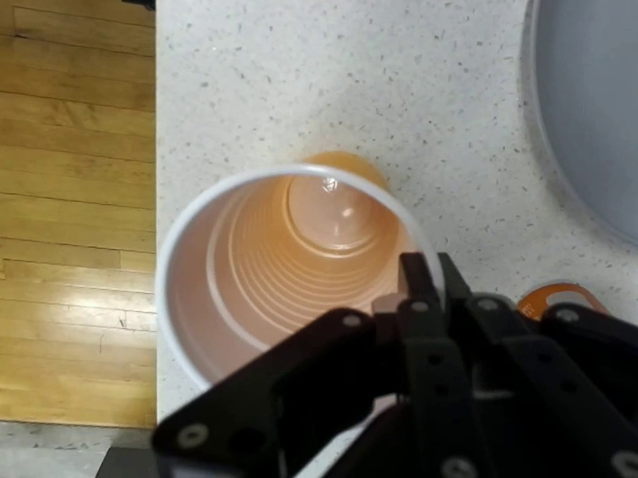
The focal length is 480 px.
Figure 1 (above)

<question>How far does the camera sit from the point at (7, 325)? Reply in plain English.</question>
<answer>Maybe 51.8 in.</answer>
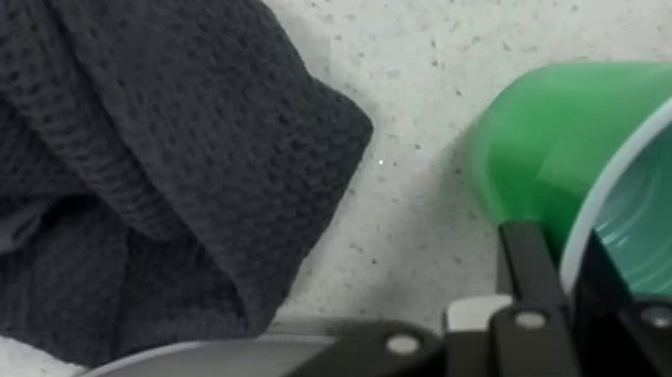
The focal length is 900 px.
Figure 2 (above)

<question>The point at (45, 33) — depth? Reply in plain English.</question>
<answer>About 8.3 in.</answer>
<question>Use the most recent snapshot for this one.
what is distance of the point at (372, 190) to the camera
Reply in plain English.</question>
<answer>The camera is 11.7 in from the point at (372, 190).</answer>
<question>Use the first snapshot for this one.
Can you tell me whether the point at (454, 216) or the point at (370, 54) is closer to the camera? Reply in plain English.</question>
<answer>The point at (370, 54), I think.</answer>
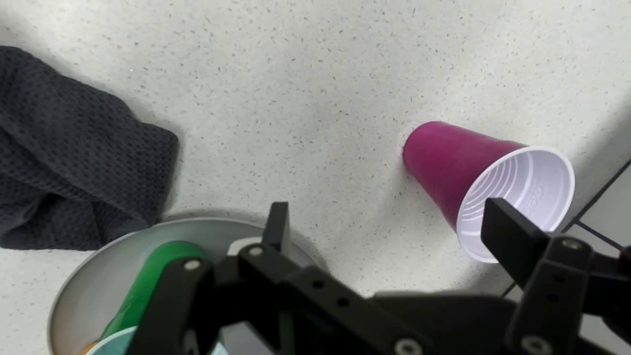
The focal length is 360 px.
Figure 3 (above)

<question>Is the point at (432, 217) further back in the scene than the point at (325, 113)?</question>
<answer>Yes.</answer>
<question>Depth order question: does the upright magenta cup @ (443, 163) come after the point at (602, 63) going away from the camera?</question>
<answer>No.</answer>
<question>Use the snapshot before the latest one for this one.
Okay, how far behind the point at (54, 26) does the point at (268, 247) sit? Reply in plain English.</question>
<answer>Something like 1.4 in.</answer>
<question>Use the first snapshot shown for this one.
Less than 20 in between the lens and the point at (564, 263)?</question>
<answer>Yes.</answer>
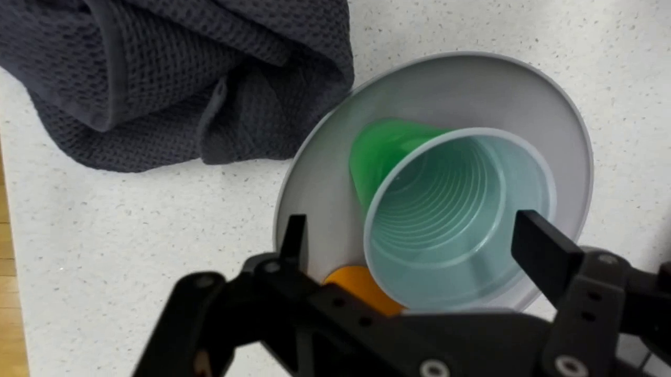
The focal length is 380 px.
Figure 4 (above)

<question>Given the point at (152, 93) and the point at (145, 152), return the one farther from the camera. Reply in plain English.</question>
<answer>The point at (145, 152) is more distant.</answer>
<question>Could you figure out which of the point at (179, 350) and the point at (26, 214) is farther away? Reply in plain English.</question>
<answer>The point at (26, 214) is farther.</answer>
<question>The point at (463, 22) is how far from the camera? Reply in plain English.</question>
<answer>I'd estimate 10.2 in.</answer>
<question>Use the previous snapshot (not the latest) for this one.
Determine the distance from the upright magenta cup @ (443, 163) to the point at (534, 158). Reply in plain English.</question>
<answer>2.5 in or so.</answer>
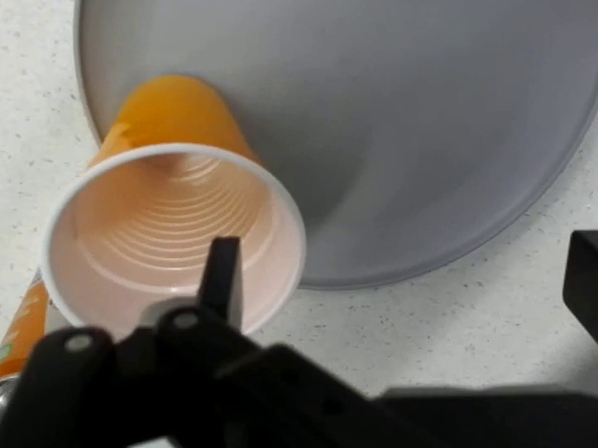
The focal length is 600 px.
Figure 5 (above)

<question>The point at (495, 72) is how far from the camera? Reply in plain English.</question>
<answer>Looks like 12.3 in.</answer>
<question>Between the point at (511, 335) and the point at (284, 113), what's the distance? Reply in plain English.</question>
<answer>8.9 in</answer>
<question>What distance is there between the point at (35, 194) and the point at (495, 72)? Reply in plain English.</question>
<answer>That's roughly 10.1 in.</answer>
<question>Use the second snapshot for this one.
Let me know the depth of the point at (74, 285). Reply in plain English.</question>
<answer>I'd estimate 10.9 in.</answer>
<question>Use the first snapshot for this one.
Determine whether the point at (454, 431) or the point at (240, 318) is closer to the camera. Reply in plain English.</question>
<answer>It looks like the point at (454, 431) is nearer.</answer>
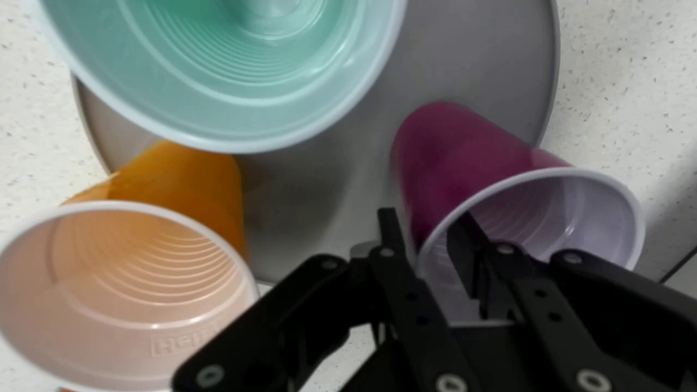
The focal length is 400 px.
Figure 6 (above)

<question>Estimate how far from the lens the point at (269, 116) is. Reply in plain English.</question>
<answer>About 5.1 in from the camera.</answer>
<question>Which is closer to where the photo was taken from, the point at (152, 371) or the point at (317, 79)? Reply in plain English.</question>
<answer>The point at (317, 79) is the nearer one.</answer>
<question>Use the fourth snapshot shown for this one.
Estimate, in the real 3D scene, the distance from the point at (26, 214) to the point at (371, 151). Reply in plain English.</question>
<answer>I'd say 8.9 in.</answer>
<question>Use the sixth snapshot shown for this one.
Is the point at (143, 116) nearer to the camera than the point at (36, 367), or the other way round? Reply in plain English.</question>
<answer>Going with the point at (143, 116).</answer>
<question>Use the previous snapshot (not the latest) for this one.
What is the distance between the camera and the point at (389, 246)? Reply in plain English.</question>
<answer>About 14.2 in.</answer>
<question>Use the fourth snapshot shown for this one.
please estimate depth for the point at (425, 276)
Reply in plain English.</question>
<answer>Roughly 8.1 in.</answer>
